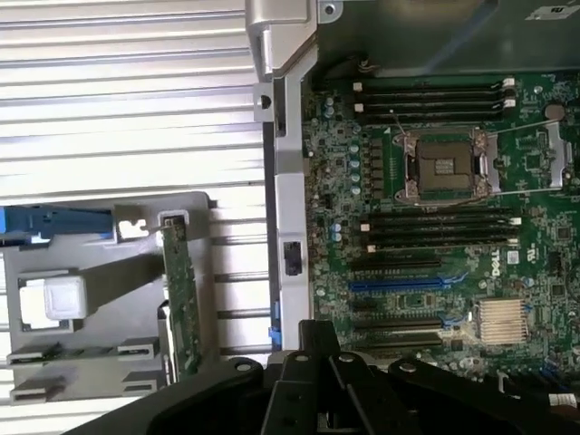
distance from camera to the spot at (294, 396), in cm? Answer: 8.3
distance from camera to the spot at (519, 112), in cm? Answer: 35.4
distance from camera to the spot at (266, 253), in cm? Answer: 37.6
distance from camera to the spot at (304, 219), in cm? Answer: 20.7
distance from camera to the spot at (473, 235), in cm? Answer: 35.2
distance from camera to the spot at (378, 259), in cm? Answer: 35.6
